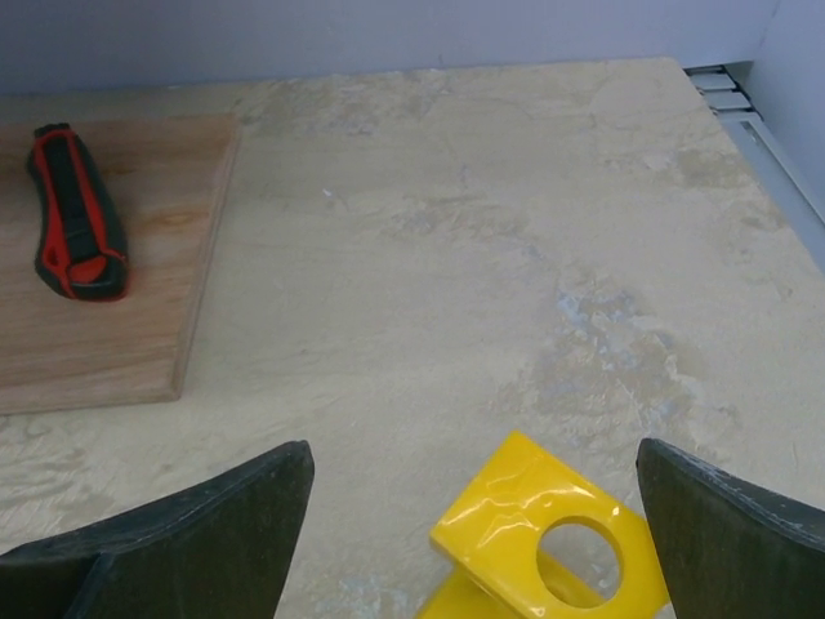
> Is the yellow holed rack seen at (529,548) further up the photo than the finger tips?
no
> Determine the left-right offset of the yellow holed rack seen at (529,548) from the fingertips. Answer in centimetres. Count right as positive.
1.5
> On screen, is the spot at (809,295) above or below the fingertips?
above
